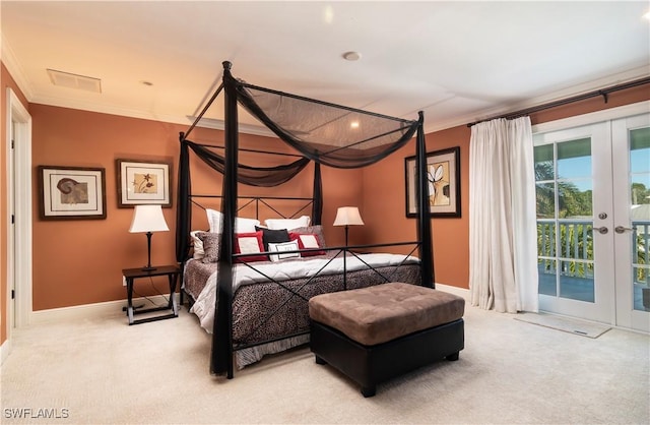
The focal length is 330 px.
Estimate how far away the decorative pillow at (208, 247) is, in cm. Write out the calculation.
Edges: (207, 232), (207, 263)
Actual span ≈ 34.4 cm
Span in pixels = 263 − 232 = 31 px
Distance from the camera = focal length × actual span ÷ span in pixels = 330 × 34.4 ÷ 31 = 366.2 cm
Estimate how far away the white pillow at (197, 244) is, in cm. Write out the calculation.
Edges: (197, 230), (197, 259)
Actual span ≈ 33.5 cm
Span in pixels = 259 − 230 = 29 px
Distance from the camera = focal length × actual span ÷ span in pixels = 330 × 33.5 ÷ 29 = 381.2 cm
